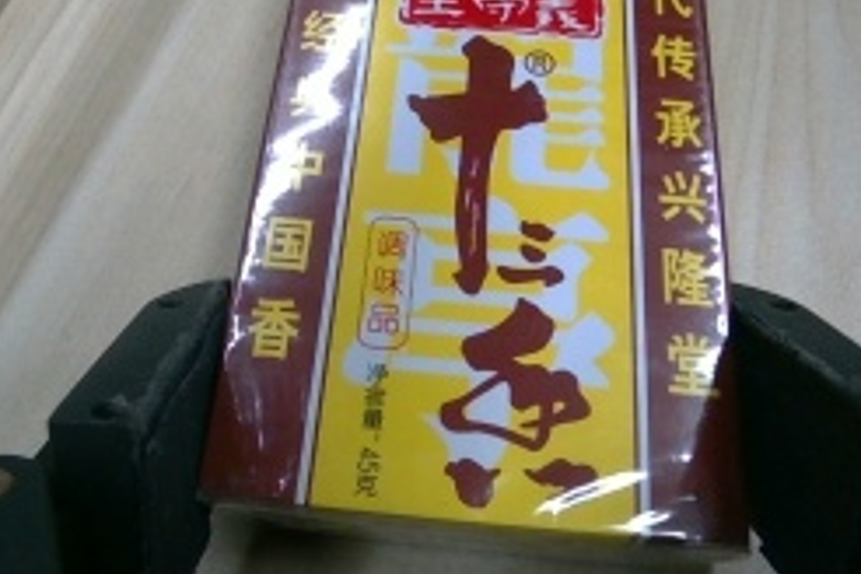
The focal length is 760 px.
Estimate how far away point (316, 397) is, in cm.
8.1
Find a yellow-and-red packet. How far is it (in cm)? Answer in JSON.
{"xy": [477, 386], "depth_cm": 8.0}
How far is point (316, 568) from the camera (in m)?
0.102
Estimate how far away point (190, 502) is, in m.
0.078
